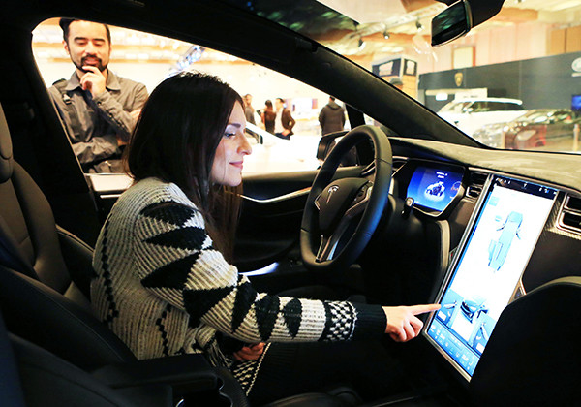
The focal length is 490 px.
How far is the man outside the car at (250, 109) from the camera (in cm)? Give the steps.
Opposite edges: (248, 93), (251, 123)
True size: about 33.3 cm
Apparent size = sqrt((251 - 248)^2 + (123 - 93)^2) = 30 px
Depth = focal length * true size / apparent size = 490 * 33.3 / 30 = 543.9 cm
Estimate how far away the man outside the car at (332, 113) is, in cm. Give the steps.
Opposite edges: (330, 96), (330, 133)
True size: about 36.1 cm
Apparent size = 133 - 96 = 37 px
Depth = focal length * true size / apparent size = 490 * 36.1 / 37 = 478.1 cm
